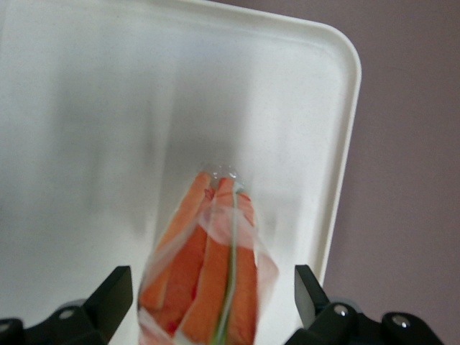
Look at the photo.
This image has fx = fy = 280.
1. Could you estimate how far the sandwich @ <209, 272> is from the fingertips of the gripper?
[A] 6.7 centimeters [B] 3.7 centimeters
B
